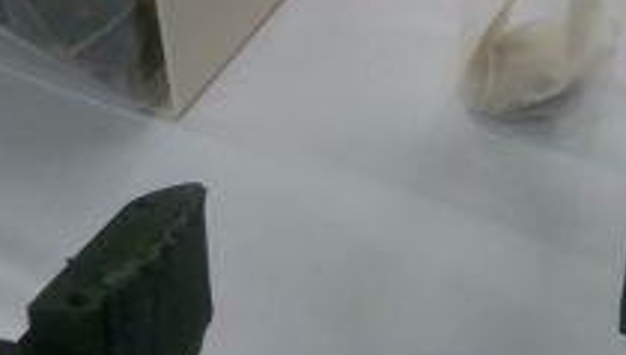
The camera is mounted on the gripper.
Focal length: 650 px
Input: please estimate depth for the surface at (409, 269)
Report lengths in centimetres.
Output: 18.4 cm
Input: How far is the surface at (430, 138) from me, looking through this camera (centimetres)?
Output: 21.2 cm
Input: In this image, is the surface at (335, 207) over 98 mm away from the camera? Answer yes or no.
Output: Yes
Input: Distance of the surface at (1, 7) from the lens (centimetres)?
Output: 18.4 cm
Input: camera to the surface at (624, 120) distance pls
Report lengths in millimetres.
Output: 209 mm
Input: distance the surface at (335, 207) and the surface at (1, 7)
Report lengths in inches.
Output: 4.3 in
